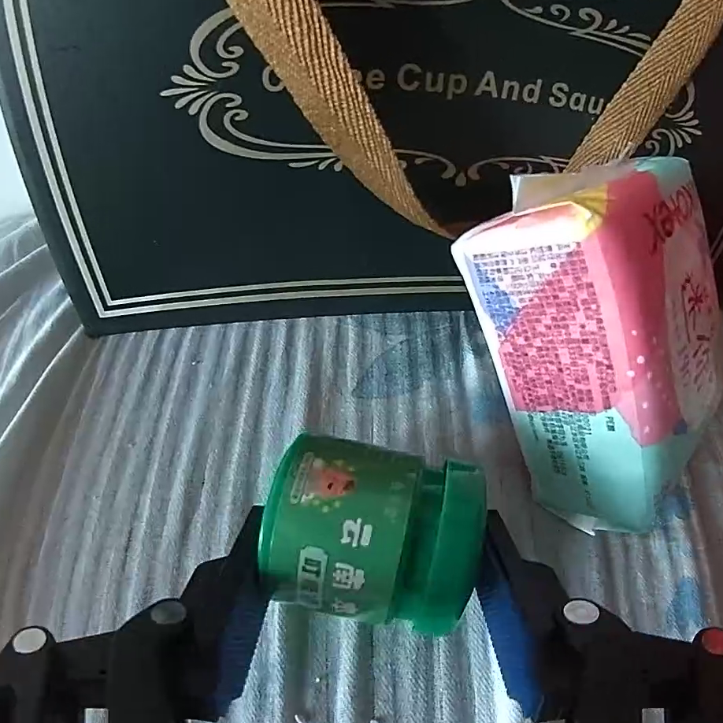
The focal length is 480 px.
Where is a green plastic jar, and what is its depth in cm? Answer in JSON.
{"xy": [368, 533], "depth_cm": 9.1}
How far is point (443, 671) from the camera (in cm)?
10.6
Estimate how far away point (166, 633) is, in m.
0.070
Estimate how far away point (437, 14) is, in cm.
9.4
